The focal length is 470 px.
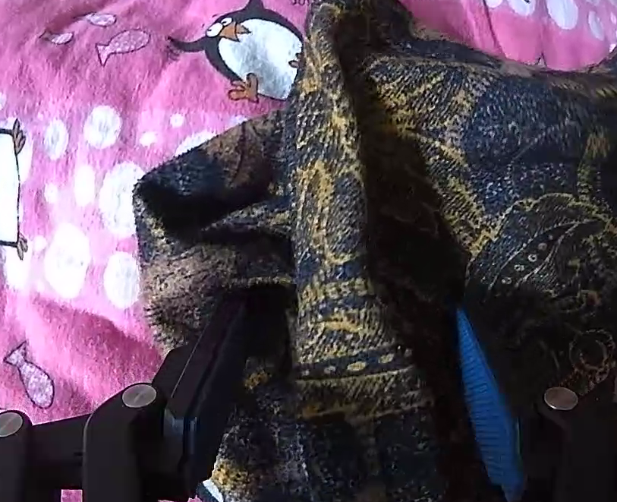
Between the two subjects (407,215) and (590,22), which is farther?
(590,22)

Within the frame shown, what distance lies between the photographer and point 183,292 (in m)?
0.111

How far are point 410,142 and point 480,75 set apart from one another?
0.028 metres

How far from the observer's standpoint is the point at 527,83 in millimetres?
113

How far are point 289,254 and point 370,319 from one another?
30 millimetres

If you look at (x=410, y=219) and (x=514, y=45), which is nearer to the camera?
(x=410, y=219)

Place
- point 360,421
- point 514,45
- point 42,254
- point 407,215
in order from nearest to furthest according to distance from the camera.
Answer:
1. point 360,421
2. point 407,215
3. point 42,254
4. point 514,45

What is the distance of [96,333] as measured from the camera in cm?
13.2

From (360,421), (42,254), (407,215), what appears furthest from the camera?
(42,254)

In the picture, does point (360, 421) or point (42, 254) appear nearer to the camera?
point (360, 421)

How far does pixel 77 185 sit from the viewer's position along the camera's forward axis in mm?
135

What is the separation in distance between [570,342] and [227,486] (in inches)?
4.02

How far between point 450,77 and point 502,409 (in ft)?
0.278

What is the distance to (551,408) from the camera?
0.073 meters

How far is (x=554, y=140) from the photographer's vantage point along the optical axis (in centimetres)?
11.4

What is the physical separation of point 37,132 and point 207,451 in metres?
0.118

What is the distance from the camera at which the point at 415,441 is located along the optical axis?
0.303 ft

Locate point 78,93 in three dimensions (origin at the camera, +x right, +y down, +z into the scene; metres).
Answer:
(-0.077, -0.049, 0.135)

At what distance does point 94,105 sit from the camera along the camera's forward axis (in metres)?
0.136

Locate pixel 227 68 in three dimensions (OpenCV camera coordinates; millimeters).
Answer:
(-27, -59, 143)

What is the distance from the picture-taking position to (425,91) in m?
0.115

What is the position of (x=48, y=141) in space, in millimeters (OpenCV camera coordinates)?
(-87, -34, 135)

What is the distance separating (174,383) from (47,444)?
0.091 feet
